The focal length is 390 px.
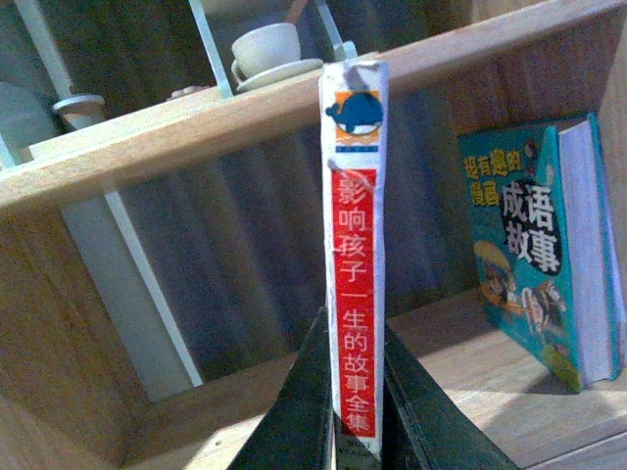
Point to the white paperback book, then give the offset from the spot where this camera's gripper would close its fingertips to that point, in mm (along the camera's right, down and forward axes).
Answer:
(355, 246), offset (-2, -20, -38)

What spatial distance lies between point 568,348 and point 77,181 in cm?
41.5

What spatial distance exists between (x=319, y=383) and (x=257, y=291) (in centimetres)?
60.3

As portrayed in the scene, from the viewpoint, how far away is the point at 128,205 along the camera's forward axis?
0.603 metres

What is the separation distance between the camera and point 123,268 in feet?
1.946

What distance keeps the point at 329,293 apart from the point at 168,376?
2.208ft

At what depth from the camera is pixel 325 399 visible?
2.69 inches

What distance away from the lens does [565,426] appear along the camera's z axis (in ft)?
1.072

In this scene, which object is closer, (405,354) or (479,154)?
(405,354)

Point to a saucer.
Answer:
[282, 74]

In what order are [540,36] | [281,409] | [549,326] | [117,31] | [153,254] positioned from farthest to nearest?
1. [153,254]
2. [117,31]
3. [549,326]
4. [540,36]
5. [281,409]

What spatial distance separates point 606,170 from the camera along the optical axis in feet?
1.023

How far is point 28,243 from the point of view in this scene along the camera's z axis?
43.4cm

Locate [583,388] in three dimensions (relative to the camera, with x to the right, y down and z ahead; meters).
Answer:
(0.249, 0.137, 0.356)

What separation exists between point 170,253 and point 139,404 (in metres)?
0.228

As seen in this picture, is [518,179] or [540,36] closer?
[540,36]

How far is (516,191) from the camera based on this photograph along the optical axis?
0.370 m

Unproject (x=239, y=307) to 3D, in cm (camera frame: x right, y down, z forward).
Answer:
(-12.6, 11.7, 66.8)

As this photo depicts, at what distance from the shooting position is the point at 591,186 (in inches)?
12.34
